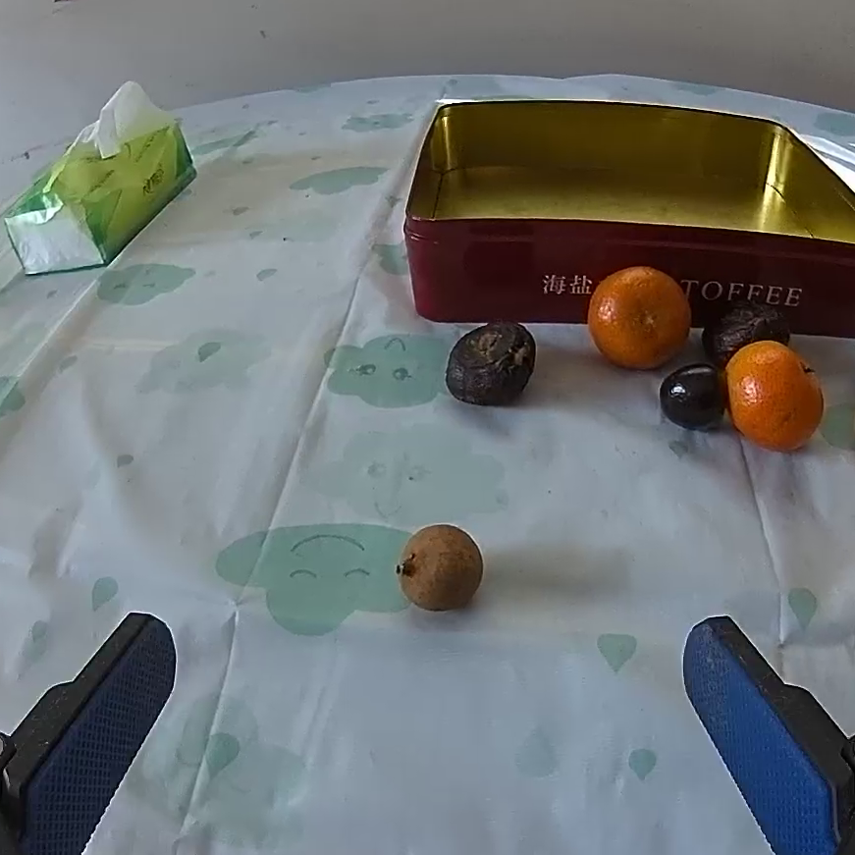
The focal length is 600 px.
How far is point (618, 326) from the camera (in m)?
0.22
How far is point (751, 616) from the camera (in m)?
0.16
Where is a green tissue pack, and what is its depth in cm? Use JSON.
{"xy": [128, 164], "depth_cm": 36.7}
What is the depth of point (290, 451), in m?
0.23
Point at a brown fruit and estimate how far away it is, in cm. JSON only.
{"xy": [438, 567], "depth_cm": 16.5}
